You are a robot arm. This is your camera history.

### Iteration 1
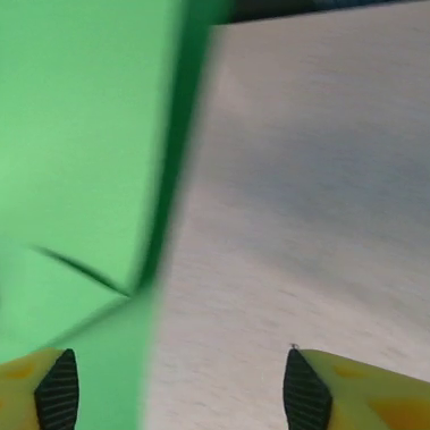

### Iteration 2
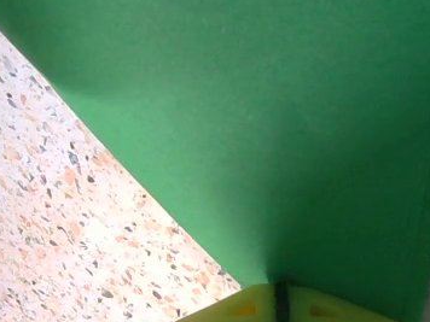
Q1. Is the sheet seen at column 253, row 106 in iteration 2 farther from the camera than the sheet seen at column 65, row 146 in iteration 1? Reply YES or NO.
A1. NO

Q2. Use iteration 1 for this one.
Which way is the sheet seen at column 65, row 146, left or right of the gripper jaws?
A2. left

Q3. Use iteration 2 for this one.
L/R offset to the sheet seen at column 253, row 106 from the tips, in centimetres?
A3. left by 0.6

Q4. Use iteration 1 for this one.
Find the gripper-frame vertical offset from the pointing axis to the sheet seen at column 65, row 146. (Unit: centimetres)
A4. up by 2.3

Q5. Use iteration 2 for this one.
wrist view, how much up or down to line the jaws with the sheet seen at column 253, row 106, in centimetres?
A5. up by 4.3

